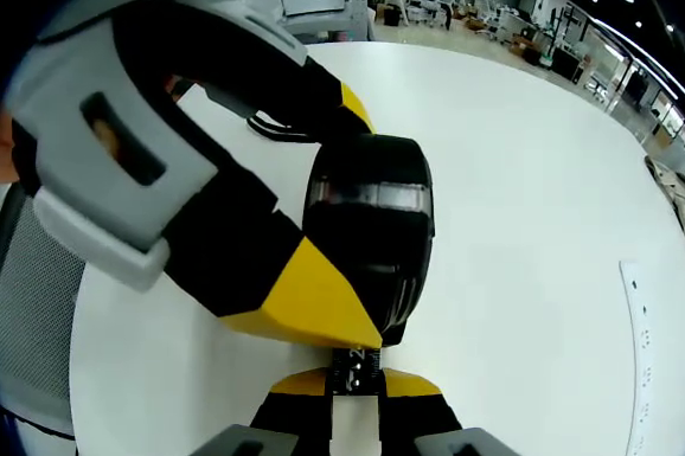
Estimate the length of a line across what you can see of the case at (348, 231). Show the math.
Real size ≈ 3.9 cm
Opposite edges: (304, 223), (431, 246)
Size in the image = √((431 - 304)² + (246 - 223)²) = 129 px
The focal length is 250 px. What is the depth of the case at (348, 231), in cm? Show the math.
Distance = focal length × real size / size in the image = 250 × 3.9 / 129 = 7.6 cm
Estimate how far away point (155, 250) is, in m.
0.031
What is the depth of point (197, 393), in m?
0.114
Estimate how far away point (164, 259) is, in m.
0.033
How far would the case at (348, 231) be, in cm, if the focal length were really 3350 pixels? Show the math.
Distance = focal length × real size / size in the image = 3350 × 3.9 / 129 = 101.3 cm
